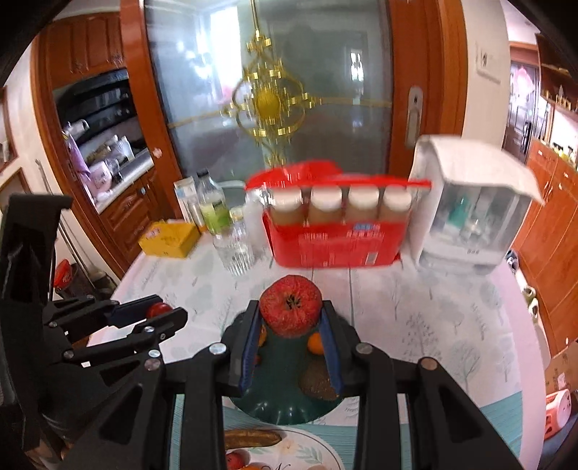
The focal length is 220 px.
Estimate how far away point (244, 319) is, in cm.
10.1
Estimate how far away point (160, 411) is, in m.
0.05
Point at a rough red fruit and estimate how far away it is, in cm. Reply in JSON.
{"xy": [289, 306], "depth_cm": 10.7}
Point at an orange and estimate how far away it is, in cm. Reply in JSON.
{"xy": [314, 343], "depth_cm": 33.7}
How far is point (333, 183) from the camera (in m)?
0.35
